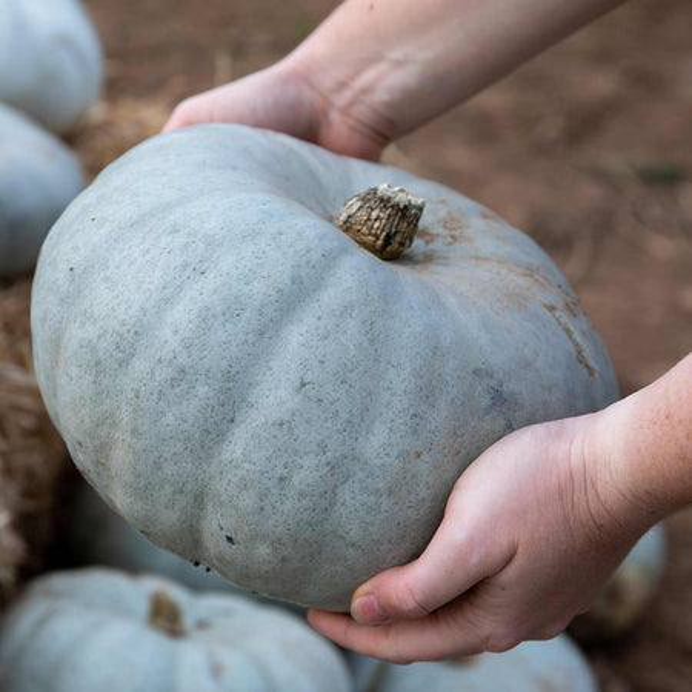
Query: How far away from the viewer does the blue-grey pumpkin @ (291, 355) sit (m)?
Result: 0.641 m
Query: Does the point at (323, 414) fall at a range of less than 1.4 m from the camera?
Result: yes
